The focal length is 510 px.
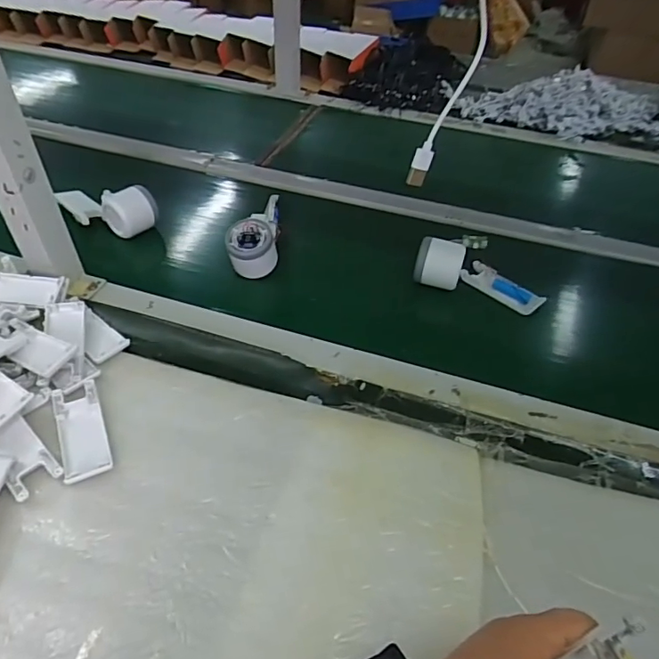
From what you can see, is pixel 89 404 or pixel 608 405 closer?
pixel 89 404

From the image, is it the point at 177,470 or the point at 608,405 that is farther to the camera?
the point at 608,405

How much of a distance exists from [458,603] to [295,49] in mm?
1015

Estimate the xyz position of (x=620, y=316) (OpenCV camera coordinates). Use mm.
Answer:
(472, -21, 828)

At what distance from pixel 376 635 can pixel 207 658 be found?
0.380ft

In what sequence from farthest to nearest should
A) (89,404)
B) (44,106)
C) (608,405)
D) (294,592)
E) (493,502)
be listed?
(44,106) → (608,405) → (89,404) → (493,502) → (294,592)

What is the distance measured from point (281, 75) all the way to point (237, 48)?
0.576ft

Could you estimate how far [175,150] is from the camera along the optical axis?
869 millimetres

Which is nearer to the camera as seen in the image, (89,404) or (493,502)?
(493,502)

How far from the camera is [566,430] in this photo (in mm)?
490

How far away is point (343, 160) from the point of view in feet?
3.552

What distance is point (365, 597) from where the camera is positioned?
37.4 centimetres

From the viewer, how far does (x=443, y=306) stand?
638 millimetres

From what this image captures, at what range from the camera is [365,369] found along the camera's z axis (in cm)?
54.6

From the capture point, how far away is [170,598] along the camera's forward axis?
0.368 m

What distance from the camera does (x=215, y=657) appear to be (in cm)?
34.4

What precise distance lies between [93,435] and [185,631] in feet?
0.625

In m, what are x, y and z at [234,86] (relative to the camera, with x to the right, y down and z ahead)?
(-0.205, -0.526, 1.104)

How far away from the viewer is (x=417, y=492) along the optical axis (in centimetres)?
43.4

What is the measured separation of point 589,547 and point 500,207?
80.4 centimetres

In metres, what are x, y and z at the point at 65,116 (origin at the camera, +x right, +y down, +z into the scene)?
(-0.613, -0.495, 1.184)

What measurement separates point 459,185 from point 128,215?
687 mm

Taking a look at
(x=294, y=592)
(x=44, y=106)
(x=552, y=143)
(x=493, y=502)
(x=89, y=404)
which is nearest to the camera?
(x=294, y=592)
